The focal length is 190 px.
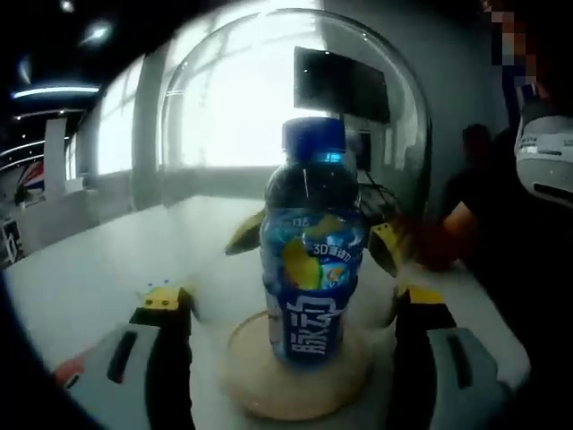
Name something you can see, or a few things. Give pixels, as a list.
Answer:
- clear dome cover [295,161]
- white table [81,279]

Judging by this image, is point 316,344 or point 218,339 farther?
point 218,339

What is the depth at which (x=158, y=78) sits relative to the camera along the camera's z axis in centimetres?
150.1

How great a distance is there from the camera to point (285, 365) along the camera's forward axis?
136 millimetres

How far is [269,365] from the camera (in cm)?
13.8

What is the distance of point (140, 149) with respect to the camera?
174.9cm

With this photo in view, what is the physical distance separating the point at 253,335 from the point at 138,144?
265.7 cm

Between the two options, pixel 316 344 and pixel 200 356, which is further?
pixel 200 356

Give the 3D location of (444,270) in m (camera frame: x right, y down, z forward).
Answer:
(0.322, 0.133, 0.284)

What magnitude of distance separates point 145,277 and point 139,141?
95.36 inches

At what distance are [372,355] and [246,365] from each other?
13.3 centimetres

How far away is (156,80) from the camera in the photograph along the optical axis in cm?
151.2

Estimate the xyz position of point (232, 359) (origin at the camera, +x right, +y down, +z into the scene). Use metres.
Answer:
(-0.060, 0.156, 0.139)

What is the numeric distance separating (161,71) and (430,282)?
9.469 ft

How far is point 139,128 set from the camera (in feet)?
5.586

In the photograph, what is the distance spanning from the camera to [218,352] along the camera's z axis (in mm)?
148

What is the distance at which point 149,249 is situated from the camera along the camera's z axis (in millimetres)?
381
